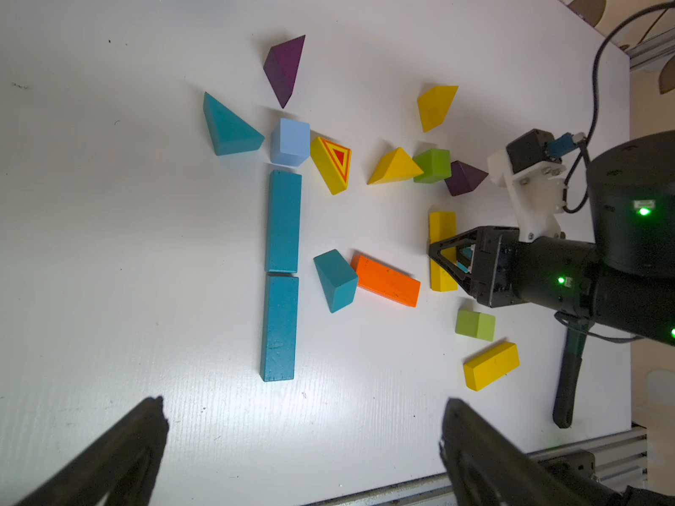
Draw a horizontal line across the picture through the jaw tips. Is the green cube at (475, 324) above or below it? above
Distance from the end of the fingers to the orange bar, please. 9.0 inches
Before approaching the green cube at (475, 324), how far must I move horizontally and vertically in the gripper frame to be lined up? right by 8.2 inches, down by 5.5 inches
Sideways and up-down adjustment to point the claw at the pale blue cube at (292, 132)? left by 0.4 inches, up by 2.5 inches
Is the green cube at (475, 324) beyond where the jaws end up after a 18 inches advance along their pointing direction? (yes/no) no
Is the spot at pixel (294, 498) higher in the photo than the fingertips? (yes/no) no
